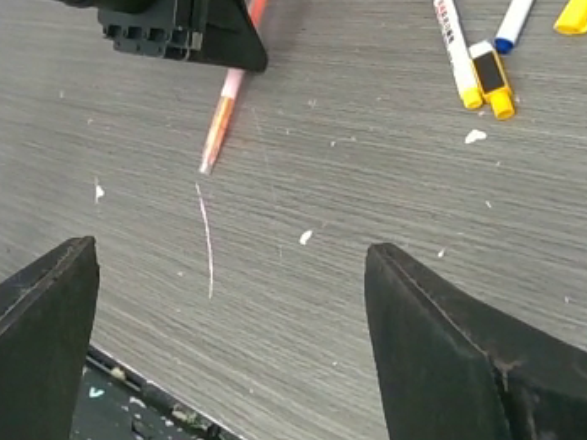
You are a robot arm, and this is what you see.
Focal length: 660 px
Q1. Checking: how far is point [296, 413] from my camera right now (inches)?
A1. approximately 13.9 inches

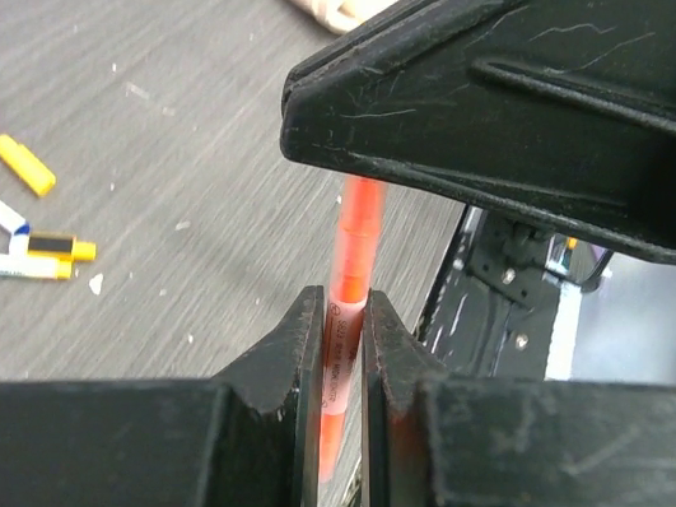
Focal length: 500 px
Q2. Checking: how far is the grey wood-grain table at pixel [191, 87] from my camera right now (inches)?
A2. approximately 15.1 inches

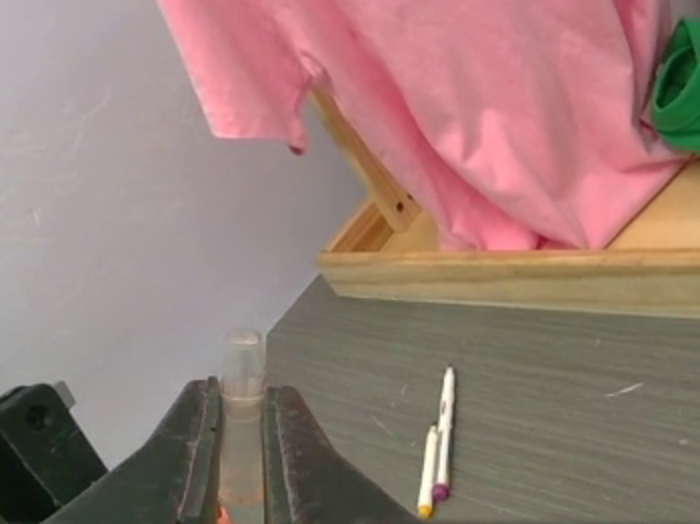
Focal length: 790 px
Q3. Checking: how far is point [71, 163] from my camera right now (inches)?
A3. approximately 30.7 inches

